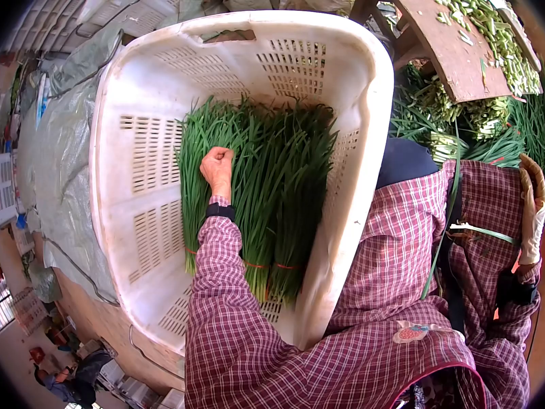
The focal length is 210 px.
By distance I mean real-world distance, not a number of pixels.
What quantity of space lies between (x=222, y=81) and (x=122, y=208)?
377 millimetres

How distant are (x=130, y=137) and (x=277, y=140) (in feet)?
1.122

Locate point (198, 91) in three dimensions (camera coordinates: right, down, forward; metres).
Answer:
(-0.210, -0.318, 0.502)

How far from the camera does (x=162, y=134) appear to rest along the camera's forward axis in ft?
1.486

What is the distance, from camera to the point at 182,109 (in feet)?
1.591

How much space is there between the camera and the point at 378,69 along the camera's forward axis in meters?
0.177

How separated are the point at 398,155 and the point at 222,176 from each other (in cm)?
34.0

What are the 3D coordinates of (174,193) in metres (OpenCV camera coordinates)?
(-0.292, -0.034, 0.573)

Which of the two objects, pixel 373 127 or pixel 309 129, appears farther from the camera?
pixel 309 129

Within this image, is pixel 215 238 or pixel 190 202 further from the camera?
pixel 190 202

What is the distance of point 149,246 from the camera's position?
0.487 meters

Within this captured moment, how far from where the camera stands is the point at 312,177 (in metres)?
0.475

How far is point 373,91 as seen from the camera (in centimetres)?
18.6

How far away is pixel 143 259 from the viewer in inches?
18.35

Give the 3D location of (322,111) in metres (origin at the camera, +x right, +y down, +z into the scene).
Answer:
(0.133, -0.246, 0.504)

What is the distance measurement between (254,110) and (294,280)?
0.489 metres

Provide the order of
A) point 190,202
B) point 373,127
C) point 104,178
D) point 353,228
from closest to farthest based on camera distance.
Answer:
1. point 373,127
2. point 353,228
3. point 104,178
4. point 190,202

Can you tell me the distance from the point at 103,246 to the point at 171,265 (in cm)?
26.8

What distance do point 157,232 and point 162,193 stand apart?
0.109 meters

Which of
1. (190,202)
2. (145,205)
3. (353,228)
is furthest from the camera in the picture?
(190,202)

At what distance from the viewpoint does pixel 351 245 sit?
0.234 metres

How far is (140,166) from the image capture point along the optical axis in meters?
0.412

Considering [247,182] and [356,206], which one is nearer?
[356,206]
